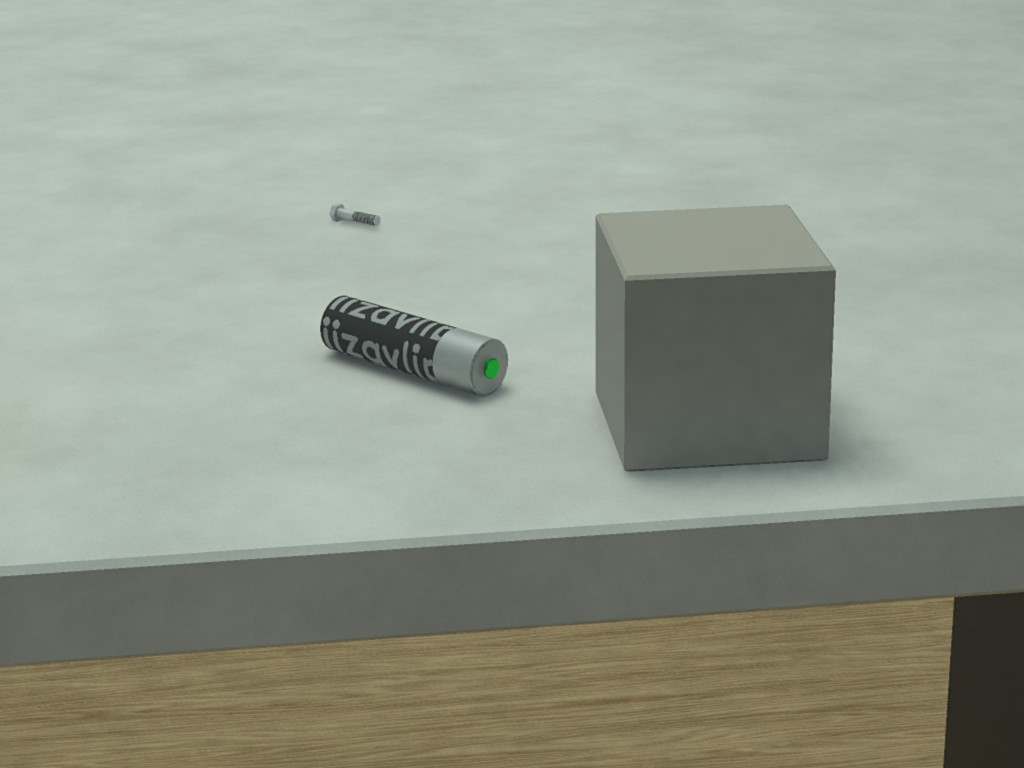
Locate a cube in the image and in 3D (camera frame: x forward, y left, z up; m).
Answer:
[713, 337], at (0.633, -0.056, 0.013)

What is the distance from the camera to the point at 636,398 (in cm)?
63.8

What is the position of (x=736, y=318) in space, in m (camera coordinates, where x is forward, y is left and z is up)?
(0.632, -0.063, 0.018)

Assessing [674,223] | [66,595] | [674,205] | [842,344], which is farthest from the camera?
[674,205]

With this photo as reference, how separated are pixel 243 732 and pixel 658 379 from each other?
178.9 centimetres

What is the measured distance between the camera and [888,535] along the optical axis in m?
0.62

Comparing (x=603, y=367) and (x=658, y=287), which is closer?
(x=658, y=287)

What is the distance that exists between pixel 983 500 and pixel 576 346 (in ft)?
0.54

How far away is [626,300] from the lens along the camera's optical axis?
0.63 m

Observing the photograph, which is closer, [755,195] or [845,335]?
[845,335]

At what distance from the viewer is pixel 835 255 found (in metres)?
0.82

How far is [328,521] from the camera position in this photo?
619 mm

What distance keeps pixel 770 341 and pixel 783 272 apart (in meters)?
0.02

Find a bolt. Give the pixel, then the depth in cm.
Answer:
(352, 215), 86.2 cm

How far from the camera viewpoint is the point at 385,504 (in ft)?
2.06

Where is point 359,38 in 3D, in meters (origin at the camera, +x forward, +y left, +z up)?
(1.148, 0.077, 0.175)

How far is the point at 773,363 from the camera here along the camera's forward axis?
0.64 m

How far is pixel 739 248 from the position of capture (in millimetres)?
645

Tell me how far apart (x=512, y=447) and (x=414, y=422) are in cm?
3.6
